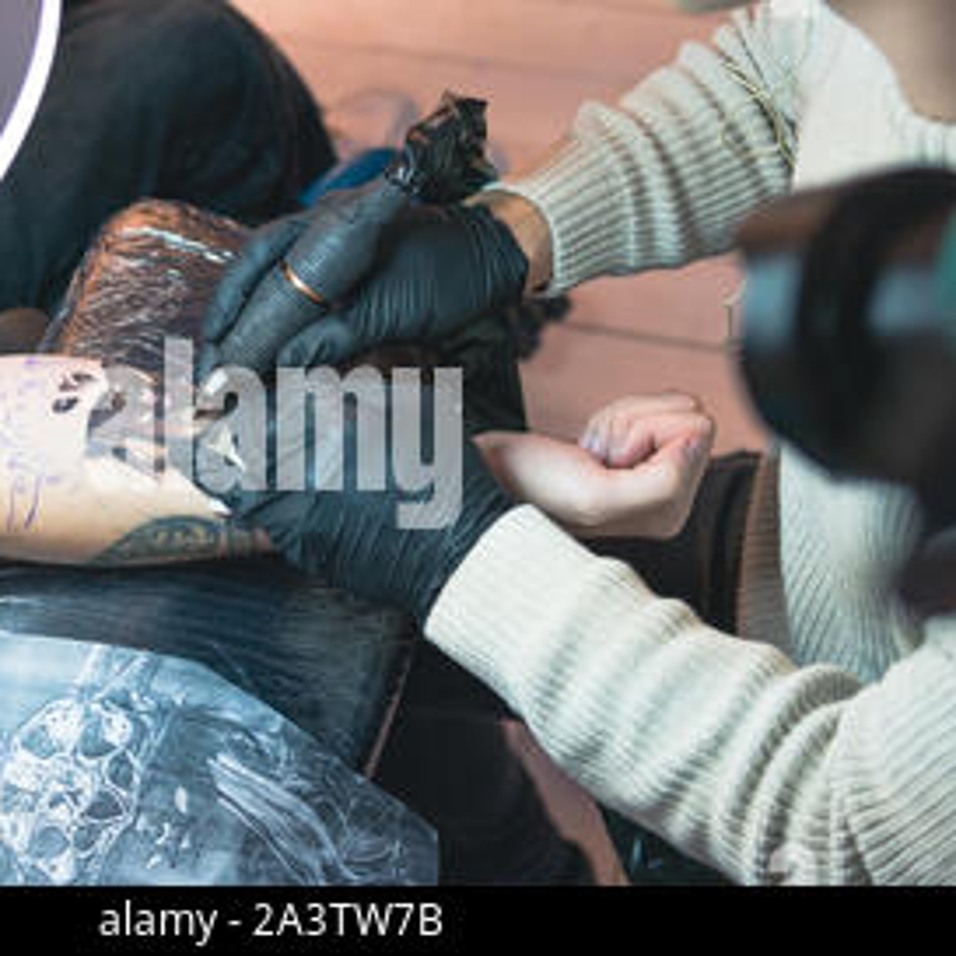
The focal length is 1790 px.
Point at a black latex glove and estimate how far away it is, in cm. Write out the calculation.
Pixel: (383, 292)
Opposite edges: (208, 313), (523, 253)
Span in pixels = sqrt((523 - 208)^2 + (313 - 253)^2) = 321 px
Actual span: about 17.8 cm
Depth = focal length * actual span / span in pixels = 1790 * 17.8 / 321 = 99.3 cm
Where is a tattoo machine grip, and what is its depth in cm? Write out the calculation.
Pixel: (358, 229)
Opposite edges: (222, 362), (485, 110)
Span in pixels = sqrt((485 - 222)^2 + (362 - 110)^2) = 364 px
Actual span: about 19.4 cm
Depth = focal length * actual span / span in pixels = 1790 * 19.4 / 364 = 95.4 cm
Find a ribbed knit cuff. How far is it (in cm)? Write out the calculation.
Pixel: (506, 597)
Opposite edges: (463, 667), (548, 520)
Span in pixels = sqrt((548 - 463)^2 + (667 - 520)^2) = 170 px
Actual span: about 8.3 cm
Depth = focal length * actual span / span in pixels = 1790 * 8.3 / 170 = 87.4 cm
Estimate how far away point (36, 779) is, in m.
0.88
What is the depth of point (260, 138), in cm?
125.2
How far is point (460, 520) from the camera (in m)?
0.90
